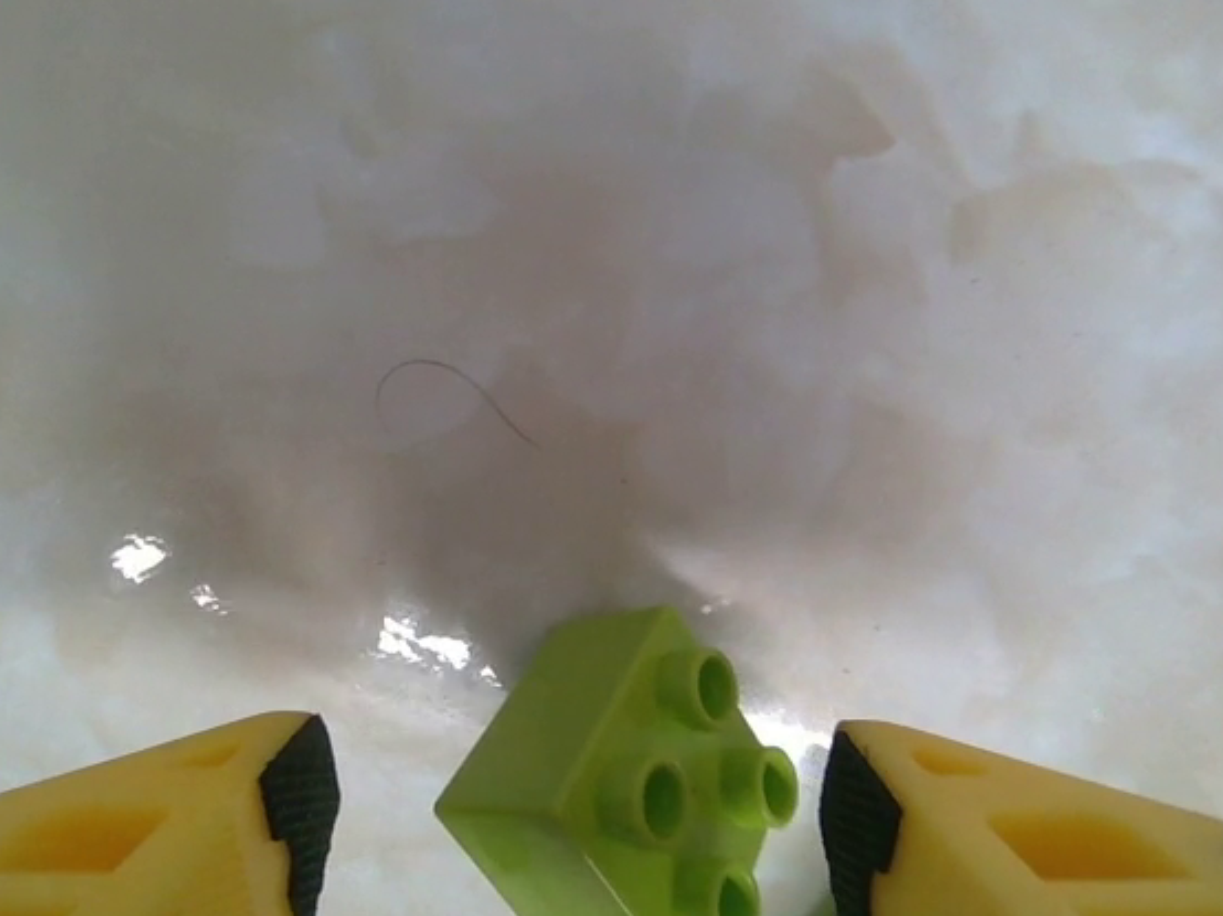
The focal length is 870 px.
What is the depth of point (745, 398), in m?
0.11
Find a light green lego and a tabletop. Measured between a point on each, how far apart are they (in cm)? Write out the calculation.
Light green lego: at (630, 800), depth ≈ 8.6 cm
Tabletop: at (541, 237), depth ≈ 10.4 cm
Offset across the image ≈ 6.1 cm
Depth offset = 10.4 - 8.6 = 1.8 cm
Total distance = √(offset across the image² + depth offset²) = √(6.1² + 1.8²) = 6.4 cm
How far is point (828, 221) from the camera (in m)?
0.11
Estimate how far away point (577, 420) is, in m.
0.11
